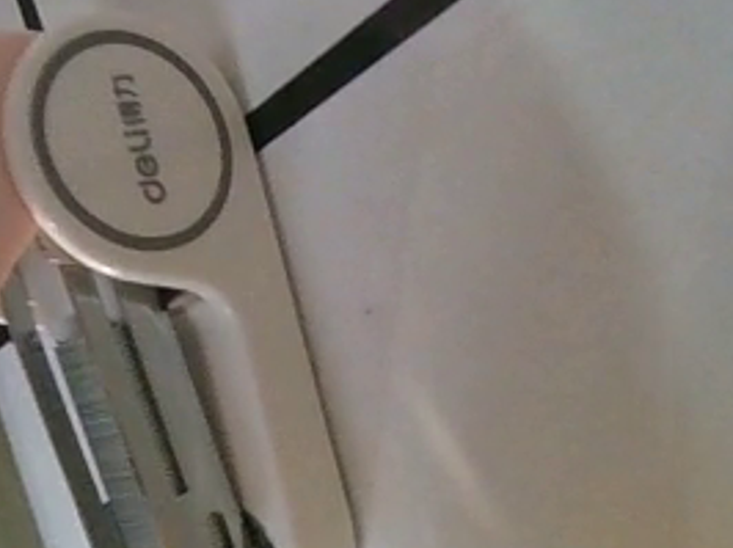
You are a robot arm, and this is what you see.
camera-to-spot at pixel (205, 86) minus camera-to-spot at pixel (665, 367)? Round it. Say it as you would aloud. three centimetres
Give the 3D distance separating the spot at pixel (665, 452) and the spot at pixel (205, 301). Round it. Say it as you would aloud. five centimetres
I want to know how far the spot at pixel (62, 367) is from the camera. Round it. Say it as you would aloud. eleven centimetres
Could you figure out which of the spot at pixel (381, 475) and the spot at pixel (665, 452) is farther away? the spot at pixel (381, 475)
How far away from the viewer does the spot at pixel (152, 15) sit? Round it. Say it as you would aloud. twelve centimetres
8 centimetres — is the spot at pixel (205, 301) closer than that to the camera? no
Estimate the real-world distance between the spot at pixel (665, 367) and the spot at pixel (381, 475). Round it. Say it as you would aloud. three centimetres
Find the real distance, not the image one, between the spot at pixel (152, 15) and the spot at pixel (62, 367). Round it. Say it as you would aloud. four centimetres
